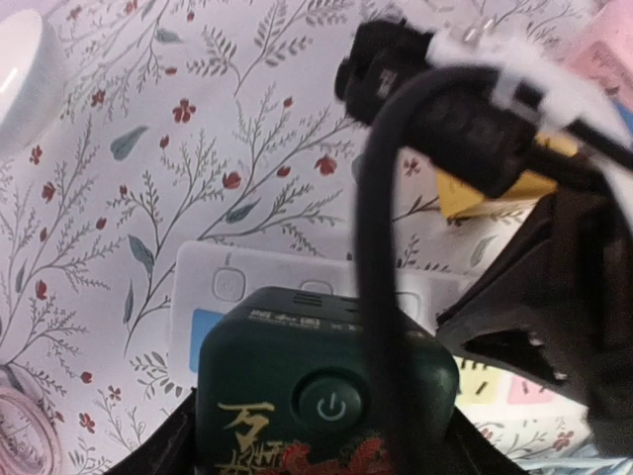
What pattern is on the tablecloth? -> Red flowers, leaves and thin branches
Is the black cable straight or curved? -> Curved
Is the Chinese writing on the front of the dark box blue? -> No, the writing on the front of the dark box is gold.
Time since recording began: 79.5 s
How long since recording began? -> It has been 79.5 s since recording began.
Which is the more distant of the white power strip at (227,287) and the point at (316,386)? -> The white power strip sits farther back.
